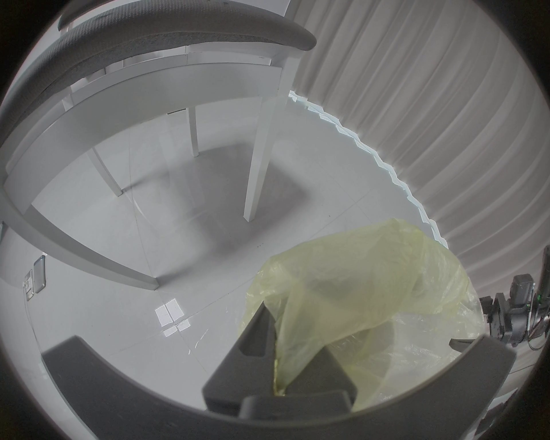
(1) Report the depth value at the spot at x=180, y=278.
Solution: About 32.7 centimeters
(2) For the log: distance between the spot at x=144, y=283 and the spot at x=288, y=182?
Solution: About 55.9 centimeters
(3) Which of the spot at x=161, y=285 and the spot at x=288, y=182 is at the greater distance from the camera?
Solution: The spot at x=288, y=182
